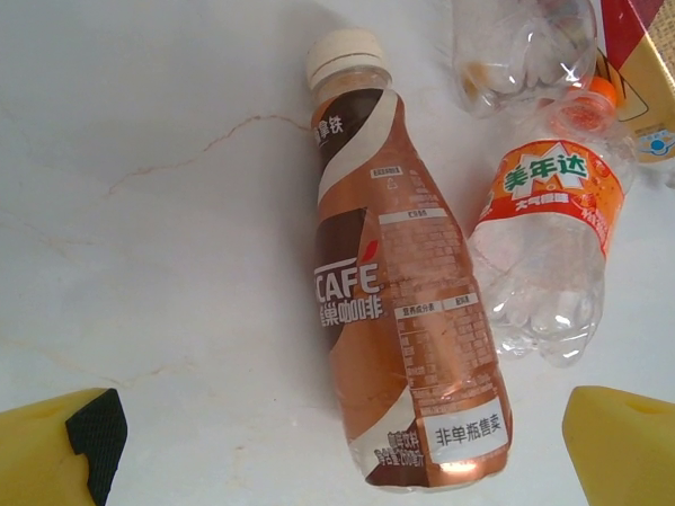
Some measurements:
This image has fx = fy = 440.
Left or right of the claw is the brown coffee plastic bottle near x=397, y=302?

right

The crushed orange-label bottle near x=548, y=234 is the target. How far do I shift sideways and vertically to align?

right 8.1 cm, then up 0.1 cm

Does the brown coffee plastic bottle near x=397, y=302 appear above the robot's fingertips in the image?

yes

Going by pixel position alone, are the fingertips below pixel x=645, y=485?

no

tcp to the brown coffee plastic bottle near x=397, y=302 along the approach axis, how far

roughly 4.7 cm

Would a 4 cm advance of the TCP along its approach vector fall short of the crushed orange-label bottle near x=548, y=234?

yes

